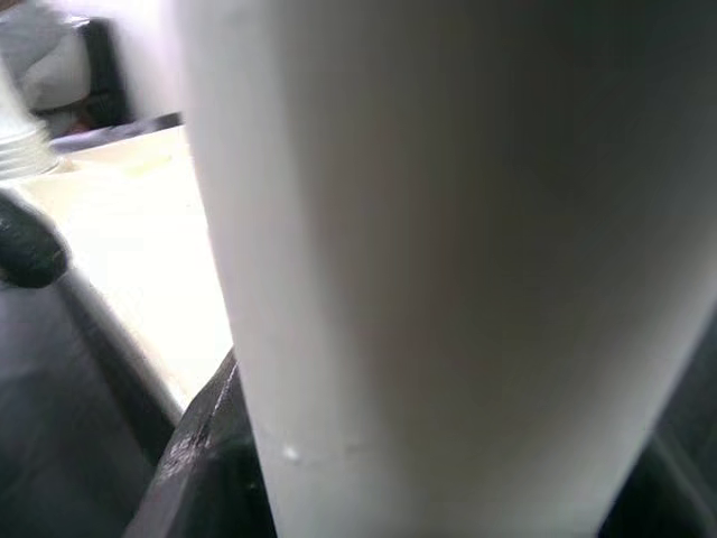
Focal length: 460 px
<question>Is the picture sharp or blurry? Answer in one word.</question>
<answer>Blurry</answer>
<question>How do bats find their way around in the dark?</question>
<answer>Many bats make high-pitched calls and listen for the echoes.</answer>
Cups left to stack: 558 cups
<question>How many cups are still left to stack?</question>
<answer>558 cups</answer>
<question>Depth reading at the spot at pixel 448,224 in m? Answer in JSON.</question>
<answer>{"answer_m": 0.05}</answer>
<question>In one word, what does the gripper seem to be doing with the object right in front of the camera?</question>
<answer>Holding</answer>
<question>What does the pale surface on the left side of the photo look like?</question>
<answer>It looks like a pale, brightly lit flat surface, almost white in the glare.</answer>
